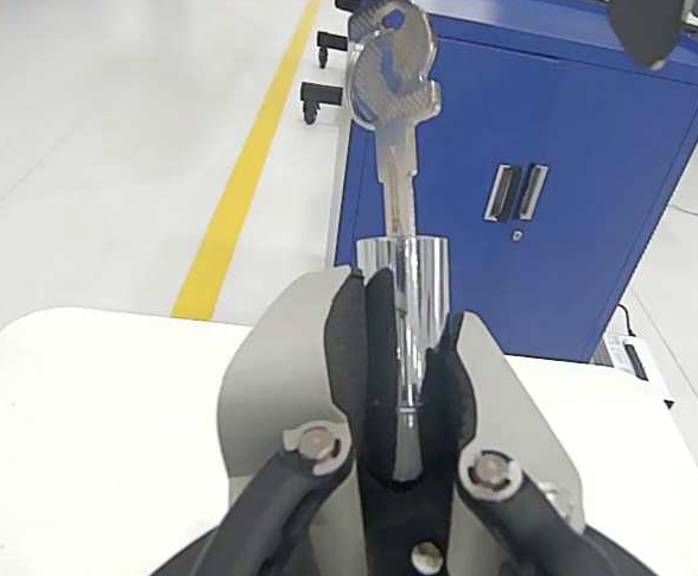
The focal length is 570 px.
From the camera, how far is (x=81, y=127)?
229.9 cm

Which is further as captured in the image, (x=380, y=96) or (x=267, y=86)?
(x=267, y=86)

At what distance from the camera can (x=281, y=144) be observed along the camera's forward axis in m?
2.40

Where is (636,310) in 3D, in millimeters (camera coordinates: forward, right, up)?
(1757, 937, -70)

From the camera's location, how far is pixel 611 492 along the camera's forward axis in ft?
1.37

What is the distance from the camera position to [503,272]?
1.14m

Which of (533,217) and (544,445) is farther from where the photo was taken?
(533,217)

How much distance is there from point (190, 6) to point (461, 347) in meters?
4.49

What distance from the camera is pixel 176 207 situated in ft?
6.24

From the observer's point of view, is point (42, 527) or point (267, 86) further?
point (267, 86)

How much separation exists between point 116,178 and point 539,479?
2118 millimetres

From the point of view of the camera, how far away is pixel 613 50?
0.89 meters

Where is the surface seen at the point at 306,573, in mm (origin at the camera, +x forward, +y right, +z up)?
(83, -7, -43)

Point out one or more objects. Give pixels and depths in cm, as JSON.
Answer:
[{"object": "lock", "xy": [420, 274], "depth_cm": 11.3}, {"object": "key", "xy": [391, 83], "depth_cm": 11.8}]

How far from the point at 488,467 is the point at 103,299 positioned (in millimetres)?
1555

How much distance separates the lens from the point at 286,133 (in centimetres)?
250.3

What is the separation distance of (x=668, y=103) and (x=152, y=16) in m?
3.55

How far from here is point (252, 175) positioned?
2143 millimetres
